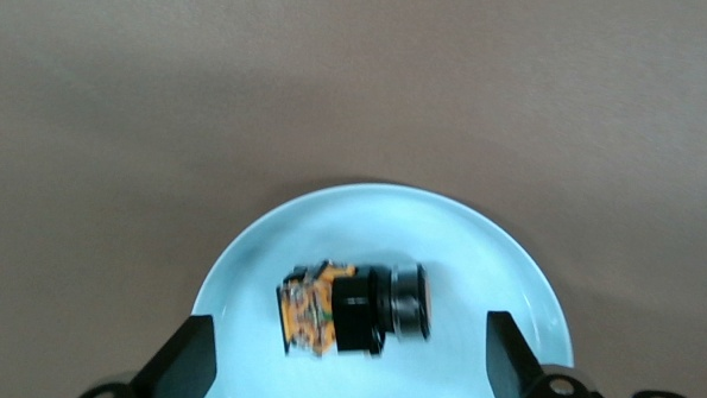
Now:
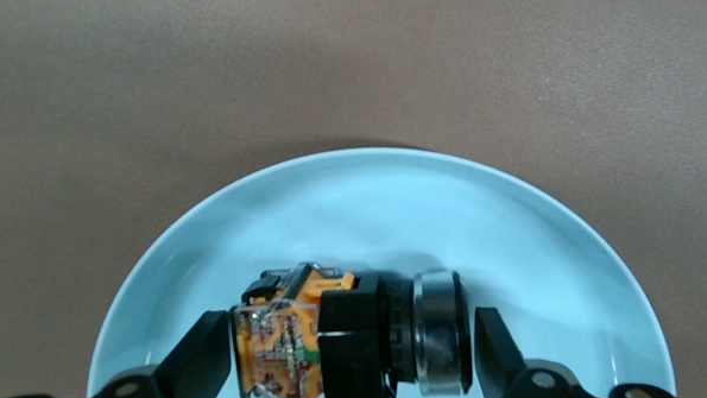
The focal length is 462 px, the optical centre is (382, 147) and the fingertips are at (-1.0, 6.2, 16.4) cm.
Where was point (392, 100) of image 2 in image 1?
[376, 142]
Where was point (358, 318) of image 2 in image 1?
[357, 293]
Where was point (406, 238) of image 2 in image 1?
[389, 241]
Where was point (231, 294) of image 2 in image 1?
[274, 280]
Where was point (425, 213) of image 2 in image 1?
[401, 224]
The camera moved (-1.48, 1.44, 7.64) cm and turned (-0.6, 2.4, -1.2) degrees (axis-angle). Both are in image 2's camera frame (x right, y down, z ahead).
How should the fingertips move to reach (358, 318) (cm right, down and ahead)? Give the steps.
Same point in image 1: (357, 293)
Lens distortion: small
With the camera's turn undone = (357, 293) rotated by (0.6, -2.4, 1.2) degrees = (335, 287)
Parallax in y = 287 - 318 = -31 px
Pixels from centre = 287 - 147 = 140 px
Depth = (focal length * move down - pixels from centre * move ahead) / parallax = (462 * 1.44 - 140 * 7.64) / (-31) = (665.28 - 1069.6) / (-31) = -404.32 / (-31) = 13.0 cm
Right of the camera = (x - centre x) * depth / focal length = (358 - 382) * 13.0 / 462 = -0.7 cm
Down from the camera = (y - centre y) * depth / focal length = (318 - 147) * 13.0 / 462 = 4.8 cm
Offset = (right, down, depth) - fingertips = (-0.7, 4.8, 13.0) - (-1.0, 6.2, 16.4) = (0.3, -1.4, -3.4) cm
Between the fingers? maybe
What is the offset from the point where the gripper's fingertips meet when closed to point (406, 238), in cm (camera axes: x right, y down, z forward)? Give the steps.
Same point in image 1: (389, 241)
Lens distortion: small
With the camera's turn undone = (389, 241) rotated by (0.6, -2.4, 1.2) degrees = (368, 236)
Parallax in x = 368 - 406 = -38 px
Pixels from centre = 368 - 382 = -14 px
Depth = (focal length * move right - pixels from centre * move ahead) / parallax = (462 * (-1.48) - (-14) * 7.64) / (-38) = (-683.76 - (-106.96)) / (-38) = -576.8 / (-38) = 15.2 cm
Right of the camera = (x - centre x) * depth / focal length = (406 - 382) * 15.2 / 462 = 0.8 cm
Down from the camera = (y - centre y) * depth / focal length = (238 - 147) * 15.2 / 462 = 3.0 cm
Offset = (right, down, depth) - fingertips = (0.8, 3.0, 15.2) - (-1.0, 6.2, 16.4) = (1.8, -3.2, -1.2) cm
Between the fingers? no
